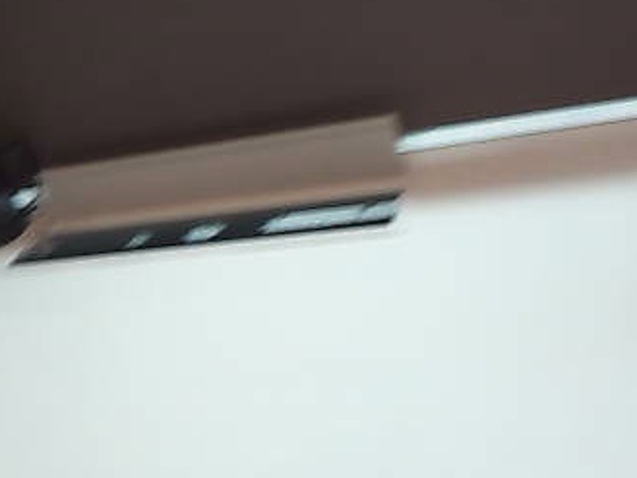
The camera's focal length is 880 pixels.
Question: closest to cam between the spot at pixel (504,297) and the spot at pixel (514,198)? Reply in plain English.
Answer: Closer: the spot at pixel (504,297)

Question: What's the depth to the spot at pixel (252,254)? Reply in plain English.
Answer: It's 71.4cm away.

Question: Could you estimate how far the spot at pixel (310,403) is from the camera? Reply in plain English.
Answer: Estimated at 53.0cm.

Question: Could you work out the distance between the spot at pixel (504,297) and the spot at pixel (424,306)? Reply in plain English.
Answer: roughly 5.0cm

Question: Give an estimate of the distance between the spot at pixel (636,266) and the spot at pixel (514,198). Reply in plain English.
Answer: ~13.3cm

